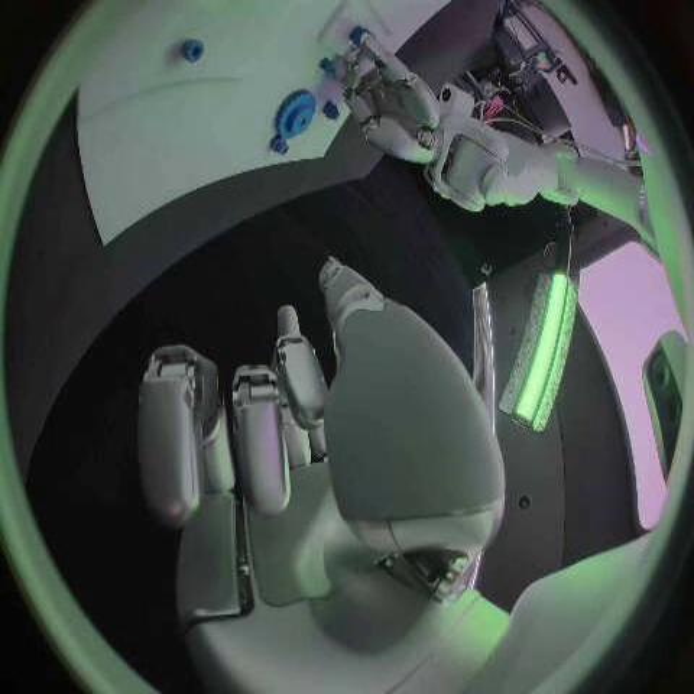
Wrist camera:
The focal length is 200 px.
Operator: camera to point (178, 242) distance pls
[cm] A rough figure will do.
Robot: 21
Operator: camera to point (233, 178) distance pls
[cm] A rough figure will do.
Robot: 21
Operator: camera to point (198, 207) distance pls
[cm] A rough figure will do.
Robot: 20
Operator: camera to point (232, 193) distance pls
[cm] A rough figure will do.
Robot: 23
Operator: camera to point (275, 174) distance pls
[cm] A rough figure will do.
Robot: 29
Operator: camera to point (350, 127) distance pls
[cm] A rough figure will do.
Robot: 32
Operator: Range to point (237, 169), in cm? A rough figure will do.
Robot: 20
